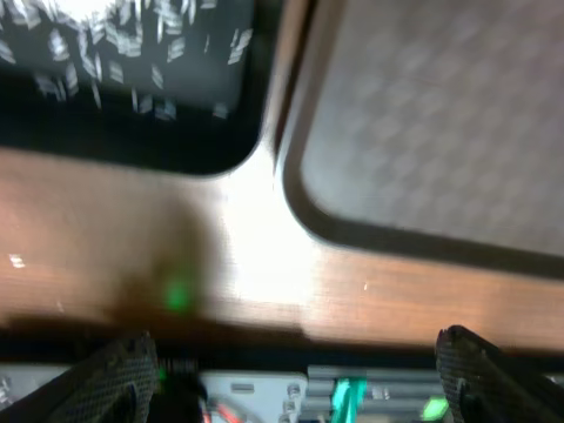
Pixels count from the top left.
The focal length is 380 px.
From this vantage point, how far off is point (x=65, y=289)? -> I'd estimate 0.236 meters.
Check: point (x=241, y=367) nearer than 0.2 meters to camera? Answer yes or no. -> no
